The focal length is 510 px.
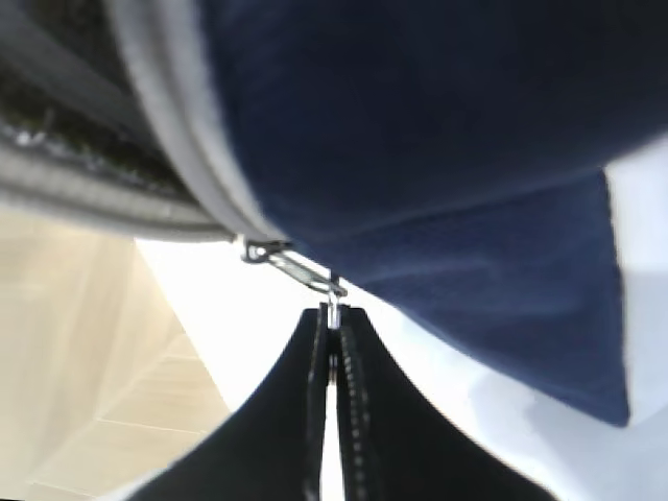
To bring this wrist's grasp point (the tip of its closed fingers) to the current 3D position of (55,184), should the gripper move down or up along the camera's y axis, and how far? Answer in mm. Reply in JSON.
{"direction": "up", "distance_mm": 31}

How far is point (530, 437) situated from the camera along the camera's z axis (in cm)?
15.3

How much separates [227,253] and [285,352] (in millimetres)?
127

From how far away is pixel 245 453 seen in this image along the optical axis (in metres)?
0.065

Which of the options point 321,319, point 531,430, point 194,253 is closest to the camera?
point 321,319

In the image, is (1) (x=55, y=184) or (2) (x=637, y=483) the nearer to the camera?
(1) (x=55, y=184)

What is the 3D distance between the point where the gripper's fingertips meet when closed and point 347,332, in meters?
0.021

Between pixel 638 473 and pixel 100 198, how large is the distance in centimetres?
15.1

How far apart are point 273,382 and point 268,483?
27 mm

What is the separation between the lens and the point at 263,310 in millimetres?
200

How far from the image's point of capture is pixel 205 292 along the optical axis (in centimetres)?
21.3

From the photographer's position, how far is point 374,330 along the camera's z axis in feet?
0.338

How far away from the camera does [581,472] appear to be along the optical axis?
0.145m

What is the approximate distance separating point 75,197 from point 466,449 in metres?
0.060

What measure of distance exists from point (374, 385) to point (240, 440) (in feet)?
0.079

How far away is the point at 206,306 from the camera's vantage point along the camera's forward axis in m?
0.211

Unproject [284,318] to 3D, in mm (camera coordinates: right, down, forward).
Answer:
(-20, 33, 195)

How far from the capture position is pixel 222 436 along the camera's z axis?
70 millimetres

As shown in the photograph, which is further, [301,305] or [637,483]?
[301,305]

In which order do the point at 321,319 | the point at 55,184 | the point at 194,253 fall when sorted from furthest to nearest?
the point at 194,253, the point at 321,319, the point at 55,184

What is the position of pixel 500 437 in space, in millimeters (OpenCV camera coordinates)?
(50, 62, 156)

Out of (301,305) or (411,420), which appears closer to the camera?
(411,420)

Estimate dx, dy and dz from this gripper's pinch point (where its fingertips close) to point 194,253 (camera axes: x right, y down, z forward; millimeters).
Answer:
(-60, -16, 101)

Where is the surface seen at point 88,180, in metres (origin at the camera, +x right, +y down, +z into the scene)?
(-0.033, -0.007, 0.069)

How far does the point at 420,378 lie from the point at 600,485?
0.057m

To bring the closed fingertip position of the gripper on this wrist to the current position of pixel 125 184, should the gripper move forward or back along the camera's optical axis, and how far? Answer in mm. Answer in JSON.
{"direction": "back", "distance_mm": 47}

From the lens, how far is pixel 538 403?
154 mm
